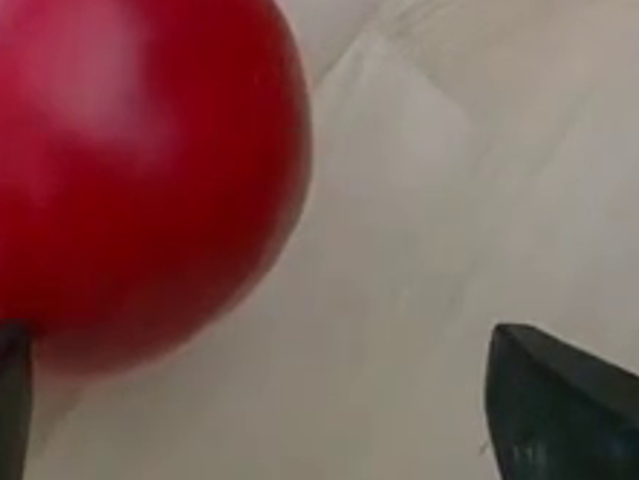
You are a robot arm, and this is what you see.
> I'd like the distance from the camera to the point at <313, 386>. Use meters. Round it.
0.18 m.
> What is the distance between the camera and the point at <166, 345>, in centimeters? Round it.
13 cm.
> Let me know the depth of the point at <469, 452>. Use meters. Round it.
0.10 m.
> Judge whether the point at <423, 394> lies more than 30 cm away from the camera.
No.
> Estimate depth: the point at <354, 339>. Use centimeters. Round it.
18 cm.
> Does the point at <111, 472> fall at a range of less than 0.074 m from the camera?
No.
